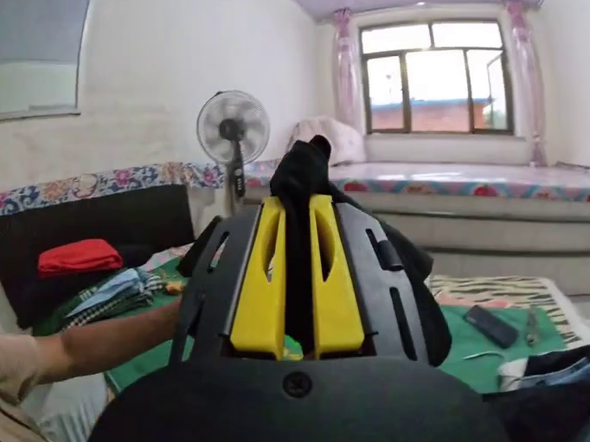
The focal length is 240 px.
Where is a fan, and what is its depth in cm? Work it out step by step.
Position in the image: (232, 130)
Endpoints: (211, 157), (267, 119)
Apparent size = √((267 - 211)² + (157 - 119)²) = 68 px
Actual size ≈ 43.8 cm
Distance = focal length × actual size / apparent size = 240 × 43.8 / 68 = 154.6 cm
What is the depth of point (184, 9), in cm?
157.1
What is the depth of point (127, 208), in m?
1.219
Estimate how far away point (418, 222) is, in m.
1.400
